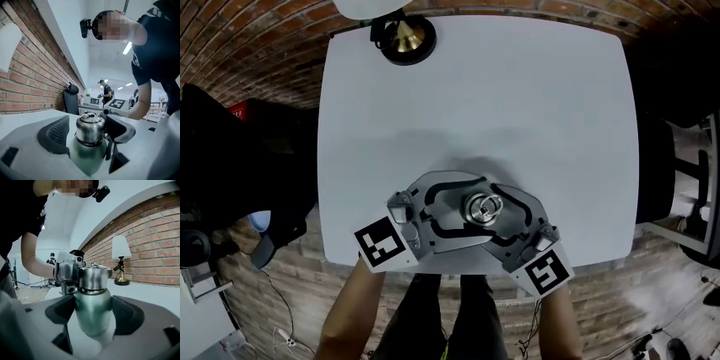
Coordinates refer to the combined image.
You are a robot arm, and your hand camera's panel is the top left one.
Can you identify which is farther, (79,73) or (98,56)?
(98,56)

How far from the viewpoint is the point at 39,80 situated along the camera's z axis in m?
0.335

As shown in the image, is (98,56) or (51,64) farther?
(98,56)

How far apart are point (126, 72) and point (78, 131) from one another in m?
3.476

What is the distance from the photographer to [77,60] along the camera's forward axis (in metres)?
0.838

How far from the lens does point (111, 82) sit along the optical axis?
146.41 inches

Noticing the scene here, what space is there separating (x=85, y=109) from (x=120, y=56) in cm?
284.3

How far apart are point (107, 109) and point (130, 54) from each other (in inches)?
118.28

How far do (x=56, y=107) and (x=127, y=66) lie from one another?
3.630m

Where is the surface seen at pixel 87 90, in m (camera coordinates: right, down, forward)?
(-0.118, 0.028, 2.721)

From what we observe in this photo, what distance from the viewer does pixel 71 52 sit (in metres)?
0.563

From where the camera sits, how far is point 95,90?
387.8 cm

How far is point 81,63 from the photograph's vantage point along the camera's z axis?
1.078 meters

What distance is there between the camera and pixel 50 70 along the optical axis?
17.71 inches

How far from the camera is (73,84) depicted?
34.52 inches

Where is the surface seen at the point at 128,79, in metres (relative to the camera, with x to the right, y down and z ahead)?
(2.178, -0.598, 2.575)

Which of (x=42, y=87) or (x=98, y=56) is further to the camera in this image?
(x=98, y=56)
